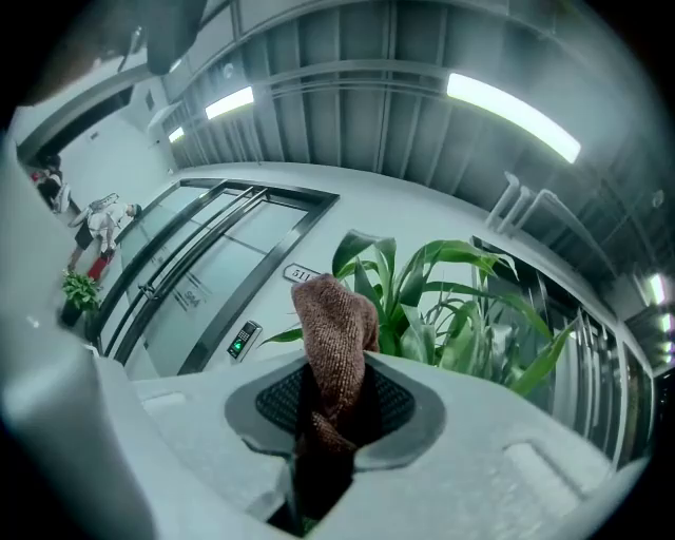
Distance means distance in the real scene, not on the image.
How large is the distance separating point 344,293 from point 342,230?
1.007m

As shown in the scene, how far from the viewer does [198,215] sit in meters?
1.415

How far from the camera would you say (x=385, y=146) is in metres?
1.394

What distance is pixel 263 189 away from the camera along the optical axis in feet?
4.842

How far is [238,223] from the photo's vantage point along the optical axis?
1.268 metres

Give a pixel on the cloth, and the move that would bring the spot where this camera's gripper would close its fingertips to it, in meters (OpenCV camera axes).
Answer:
(334, 336), offset (0.004, -0.018, -0.025)

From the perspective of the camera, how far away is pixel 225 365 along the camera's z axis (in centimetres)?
58.1

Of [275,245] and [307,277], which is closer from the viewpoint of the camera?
[307,277]

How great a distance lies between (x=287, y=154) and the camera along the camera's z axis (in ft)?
6.326

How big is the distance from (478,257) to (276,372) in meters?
0.295

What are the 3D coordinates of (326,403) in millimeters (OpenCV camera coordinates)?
(-7, 70, 71)

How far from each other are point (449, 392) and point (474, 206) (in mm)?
1969

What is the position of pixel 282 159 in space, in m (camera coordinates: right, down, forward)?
(-0.859, -1.660, 2.005)

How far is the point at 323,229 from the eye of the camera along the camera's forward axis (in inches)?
42.32

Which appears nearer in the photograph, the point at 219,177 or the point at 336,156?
the point at 336,156

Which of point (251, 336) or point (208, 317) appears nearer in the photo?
point (251, 336)

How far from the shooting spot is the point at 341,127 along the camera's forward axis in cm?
138.6

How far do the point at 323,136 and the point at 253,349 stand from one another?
2191 mm
